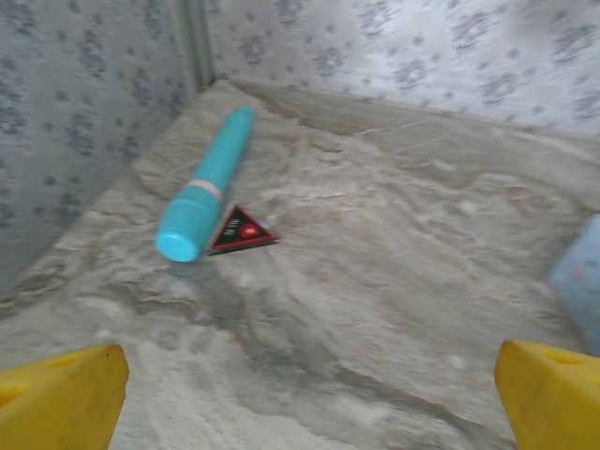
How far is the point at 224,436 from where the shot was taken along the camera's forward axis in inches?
9.21

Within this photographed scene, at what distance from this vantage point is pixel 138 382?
25.5 centimetres

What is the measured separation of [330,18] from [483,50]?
0.200 m

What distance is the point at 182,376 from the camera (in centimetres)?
25.8

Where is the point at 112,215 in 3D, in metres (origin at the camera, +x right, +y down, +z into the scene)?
(-0.190, -0.010, 0.362)

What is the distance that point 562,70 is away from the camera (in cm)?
44.7

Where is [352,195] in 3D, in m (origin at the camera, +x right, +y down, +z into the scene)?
(0.050, -0.032, 0.388)

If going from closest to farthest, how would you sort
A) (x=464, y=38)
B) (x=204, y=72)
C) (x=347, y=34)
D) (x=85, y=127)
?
(x=85, y=127), (x=464, y=38), (x=347, y=34), (x=204, y=72)

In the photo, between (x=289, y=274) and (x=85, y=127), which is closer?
(x=289, y=274)

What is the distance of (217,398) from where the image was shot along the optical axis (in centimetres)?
24.9

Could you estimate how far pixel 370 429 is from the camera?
0.782 feet

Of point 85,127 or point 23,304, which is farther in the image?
point 85,127

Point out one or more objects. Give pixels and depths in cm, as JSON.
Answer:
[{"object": "teal pen", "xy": [208, 183], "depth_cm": 34.3}, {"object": "small black-red triangle", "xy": [242, 230], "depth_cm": 34.2}]

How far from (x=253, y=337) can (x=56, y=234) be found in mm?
271

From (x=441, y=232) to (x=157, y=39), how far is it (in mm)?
433

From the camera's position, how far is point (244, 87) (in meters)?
0.538

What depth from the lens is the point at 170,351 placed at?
0.271 meters

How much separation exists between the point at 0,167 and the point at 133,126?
180 millimetres
